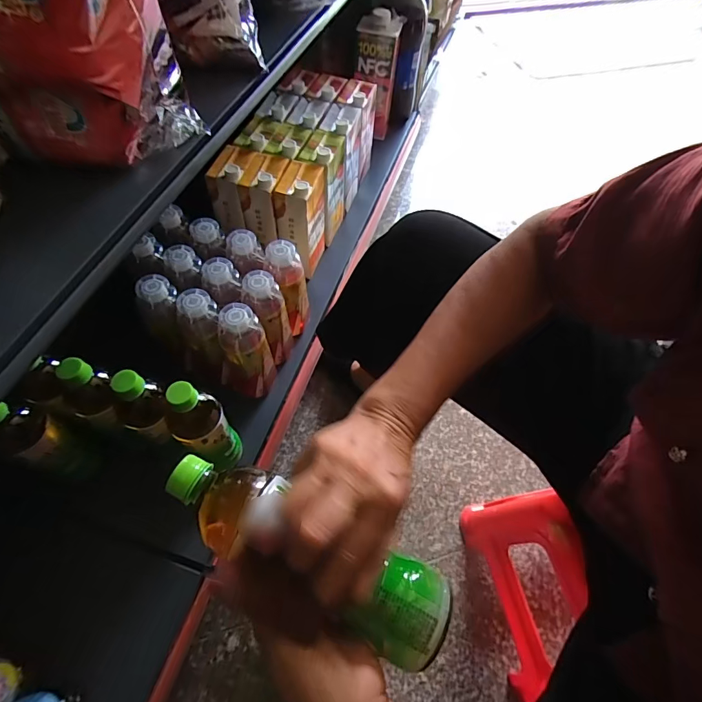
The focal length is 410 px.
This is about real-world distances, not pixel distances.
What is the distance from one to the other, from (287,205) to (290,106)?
0.303 metres

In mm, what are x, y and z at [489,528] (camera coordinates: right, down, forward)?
(228, 292, 666)

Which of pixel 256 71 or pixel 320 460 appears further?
pixel 256 71

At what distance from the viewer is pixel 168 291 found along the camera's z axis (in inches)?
23.75

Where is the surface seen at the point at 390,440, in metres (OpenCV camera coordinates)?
(0.029, 0.066, 0.299)

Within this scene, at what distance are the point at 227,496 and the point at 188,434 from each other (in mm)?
243

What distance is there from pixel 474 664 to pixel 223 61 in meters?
0.894

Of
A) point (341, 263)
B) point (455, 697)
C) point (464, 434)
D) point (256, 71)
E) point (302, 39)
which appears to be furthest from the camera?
point (341, 263)

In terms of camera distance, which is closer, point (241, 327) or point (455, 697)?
point (241, 327)

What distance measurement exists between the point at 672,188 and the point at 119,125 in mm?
385

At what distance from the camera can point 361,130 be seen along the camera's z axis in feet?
2.913

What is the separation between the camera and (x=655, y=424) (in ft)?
0.853

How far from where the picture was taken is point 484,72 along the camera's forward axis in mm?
1900

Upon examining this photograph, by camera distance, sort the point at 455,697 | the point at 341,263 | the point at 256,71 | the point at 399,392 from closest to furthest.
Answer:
the point at 399,392, the point at 256,71, the point at 455,697, the point at 341,263

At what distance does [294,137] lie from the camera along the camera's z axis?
785 mm

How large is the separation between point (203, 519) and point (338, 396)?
63.5cm

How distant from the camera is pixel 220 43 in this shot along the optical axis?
419 mm

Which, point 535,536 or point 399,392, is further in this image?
point 535,536

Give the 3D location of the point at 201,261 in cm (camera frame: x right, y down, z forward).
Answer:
(-24.3, -14.6, 66.0)

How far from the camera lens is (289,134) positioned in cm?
78.6

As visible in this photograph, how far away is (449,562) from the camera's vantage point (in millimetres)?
719

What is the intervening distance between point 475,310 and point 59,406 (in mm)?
539

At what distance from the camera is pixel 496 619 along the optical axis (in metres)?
0.680
